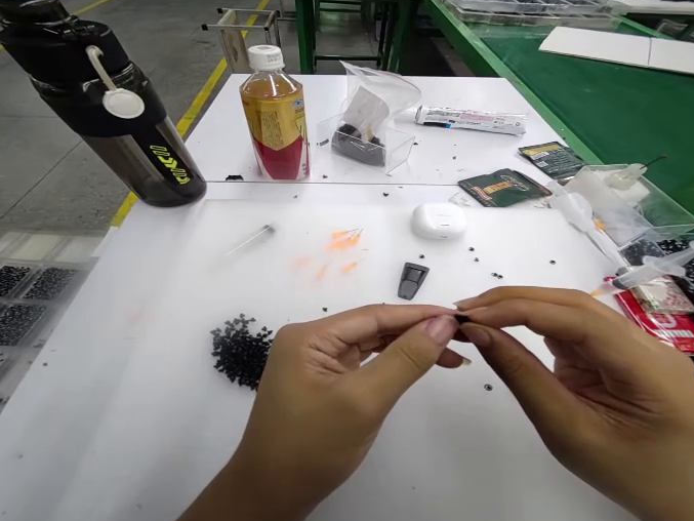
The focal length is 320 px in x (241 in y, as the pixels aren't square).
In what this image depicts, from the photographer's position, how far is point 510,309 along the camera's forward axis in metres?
0.143

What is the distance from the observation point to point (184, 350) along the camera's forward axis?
0.265 m

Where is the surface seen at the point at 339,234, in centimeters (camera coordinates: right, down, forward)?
(-0.7, -3.8, 33.4)

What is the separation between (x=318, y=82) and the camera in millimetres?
472

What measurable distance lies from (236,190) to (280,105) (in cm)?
14.6

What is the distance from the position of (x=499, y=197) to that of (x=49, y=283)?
2.573 ft

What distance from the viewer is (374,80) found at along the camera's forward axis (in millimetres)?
331

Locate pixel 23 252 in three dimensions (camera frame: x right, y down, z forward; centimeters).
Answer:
(-64.9, -2.5, 64.5)

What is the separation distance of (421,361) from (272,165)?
33.7 centimetres

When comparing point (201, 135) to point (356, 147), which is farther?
point (201, 135)

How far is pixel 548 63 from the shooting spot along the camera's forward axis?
2.349 ft

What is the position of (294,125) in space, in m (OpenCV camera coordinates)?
(-0.057, -0.195, 0.326)

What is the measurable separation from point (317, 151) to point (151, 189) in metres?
0.233

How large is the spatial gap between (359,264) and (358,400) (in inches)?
7.59

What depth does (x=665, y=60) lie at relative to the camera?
0.763 meters

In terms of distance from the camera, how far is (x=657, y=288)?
296 millimetres

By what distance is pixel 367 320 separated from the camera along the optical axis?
159mm

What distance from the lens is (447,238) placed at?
0.322 meters

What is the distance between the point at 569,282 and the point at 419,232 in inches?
6.15
